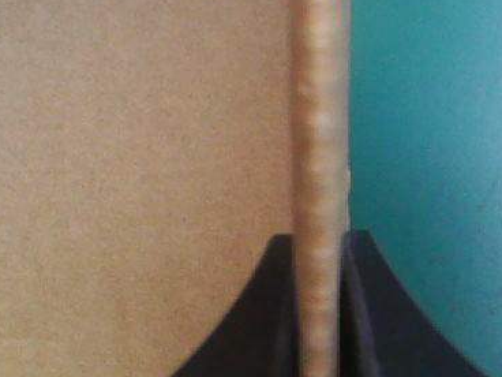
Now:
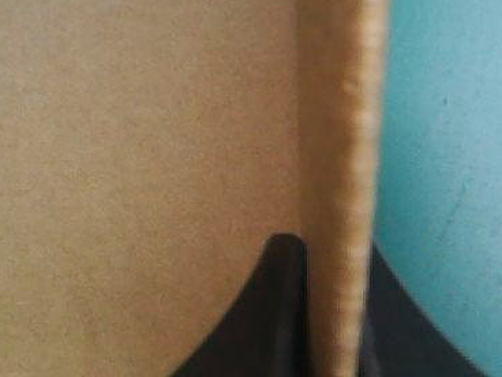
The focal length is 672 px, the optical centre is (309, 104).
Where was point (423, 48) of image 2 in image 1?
out of view
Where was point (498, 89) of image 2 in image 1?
out of view
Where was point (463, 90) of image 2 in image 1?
out of view
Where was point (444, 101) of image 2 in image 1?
out of view
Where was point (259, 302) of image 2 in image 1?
on the gripper
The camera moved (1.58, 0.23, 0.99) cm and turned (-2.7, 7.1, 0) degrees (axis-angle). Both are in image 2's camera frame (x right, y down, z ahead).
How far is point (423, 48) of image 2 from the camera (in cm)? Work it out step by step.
Match in image 1: out of view, so can't triangulate
Estimated depth ≈ 30.4 cm
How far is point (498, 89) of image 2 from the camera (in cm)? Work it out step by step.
Match in image 1: out of view, so can't triangulate
Estimated depth ≈ 29.2 cm
